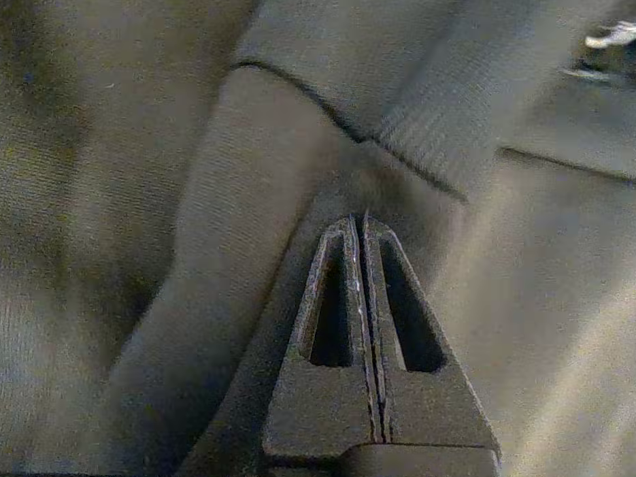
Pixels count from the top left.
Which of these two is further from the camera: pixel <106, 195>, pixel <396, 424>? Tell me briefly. My answer is pixel <106, 195>.
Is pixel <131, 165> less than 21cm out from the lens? yep
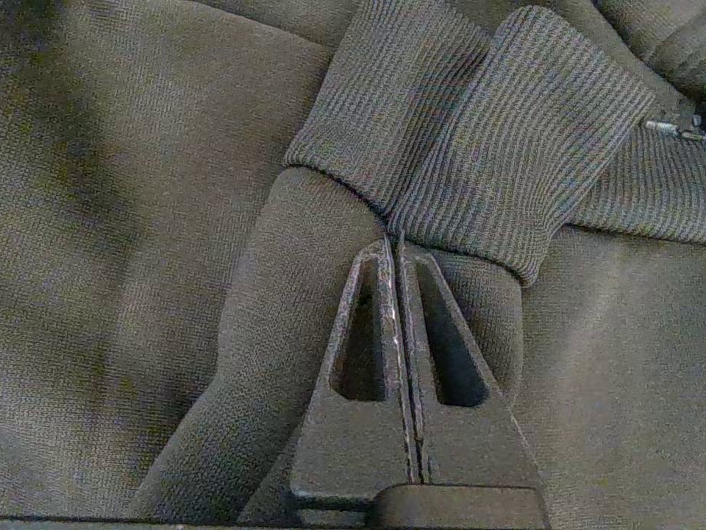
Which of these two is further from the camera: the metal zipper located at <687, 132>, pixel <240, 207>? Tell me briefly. My answer is the metal zipper located at <687, 132>.
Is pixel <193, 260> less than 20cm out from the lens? yep
